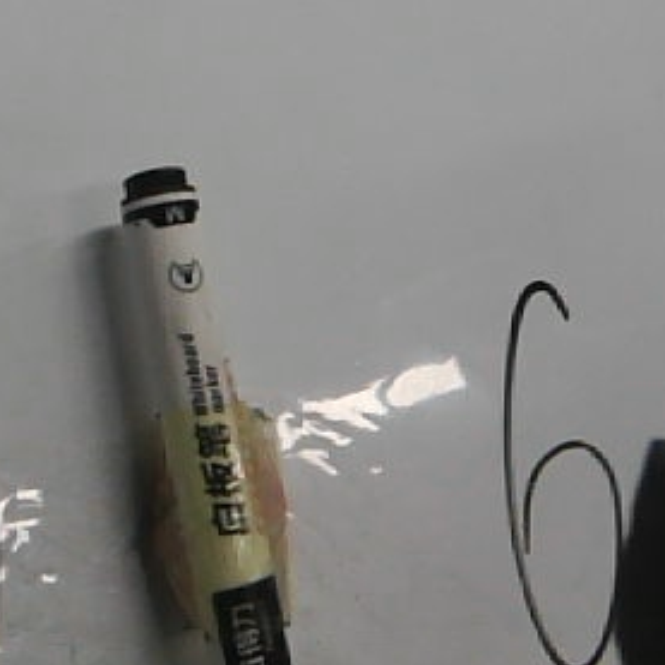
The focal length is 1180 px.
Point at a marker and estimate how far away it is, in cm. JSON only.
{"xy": [238, 613], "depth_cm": 21.8}
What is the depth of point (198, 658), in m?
0.237
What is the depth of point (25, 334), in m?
0.234
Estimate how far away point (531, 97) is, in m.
0.320
